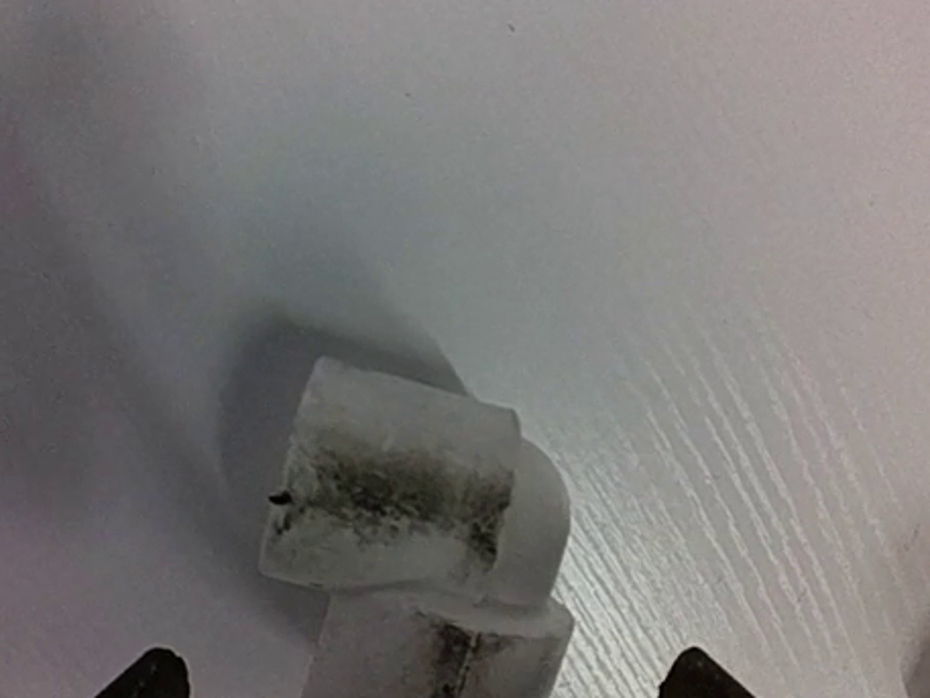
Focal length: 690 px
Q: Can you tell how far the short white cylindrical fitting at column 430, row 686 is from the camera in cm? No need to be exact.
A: about 8 cm
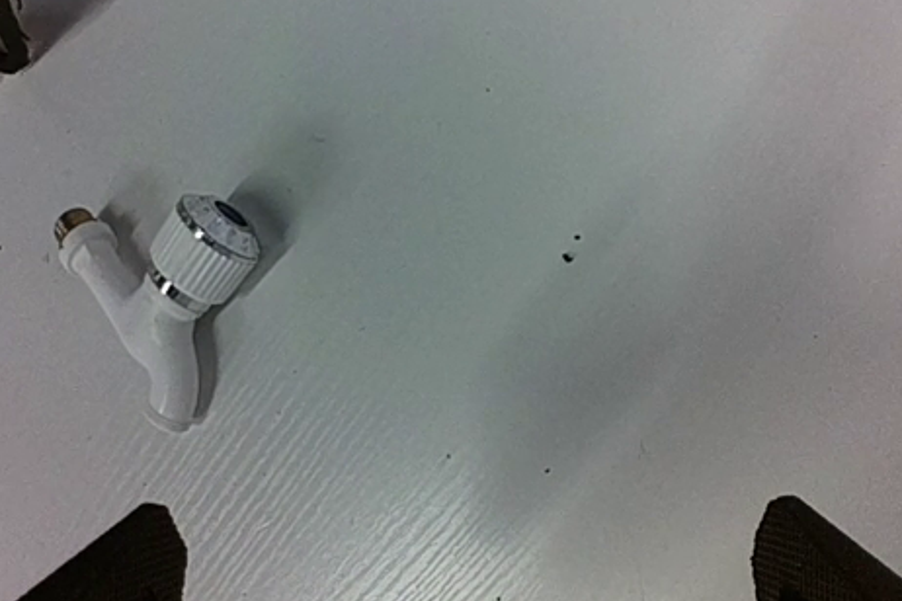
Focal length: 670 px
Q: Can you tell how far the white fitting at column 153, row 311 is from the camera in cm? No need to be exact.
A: about 24 cm
